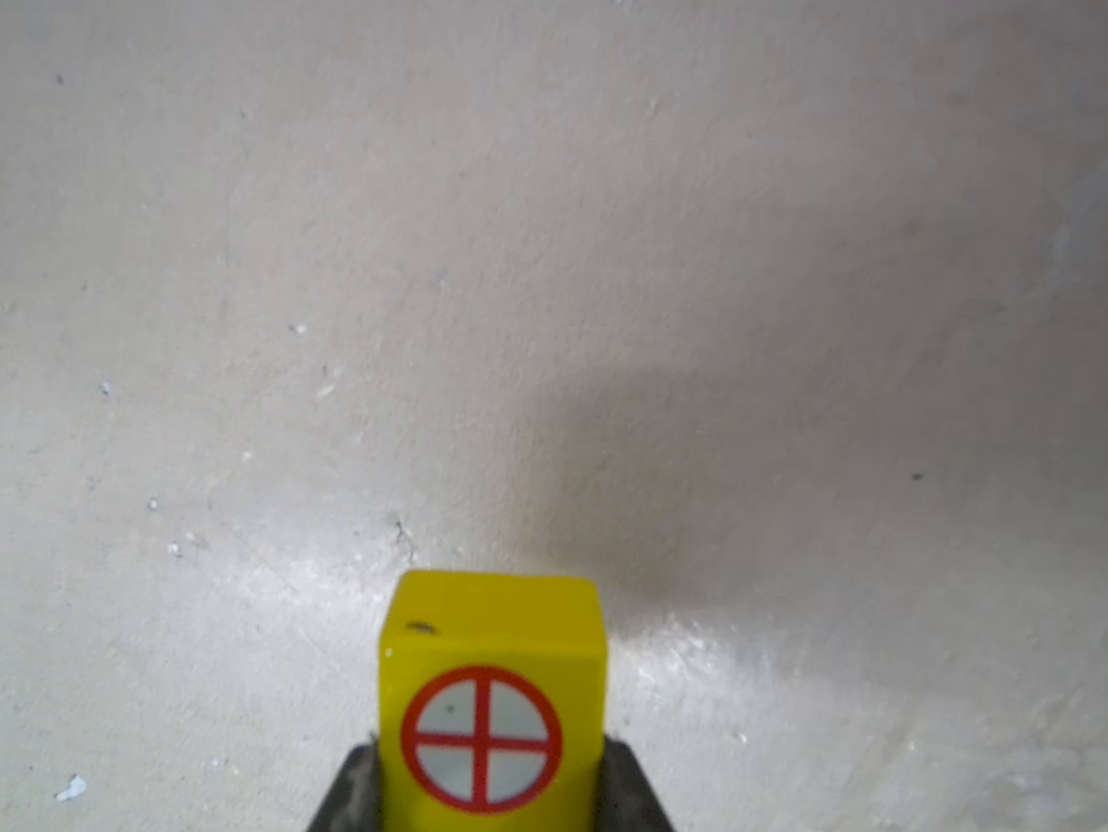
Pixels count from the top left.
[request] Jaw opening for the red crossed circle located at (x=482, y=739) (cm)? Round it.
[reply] 2 cm
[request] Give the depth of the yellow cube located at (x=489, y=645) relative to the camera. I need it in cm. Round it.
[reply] 8 cm
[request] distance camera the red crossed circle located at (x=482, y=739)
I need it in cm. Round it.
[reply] 9 cm
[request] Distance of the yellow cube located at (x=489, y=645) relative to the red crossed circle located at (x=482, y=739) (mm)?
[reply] 12 mm
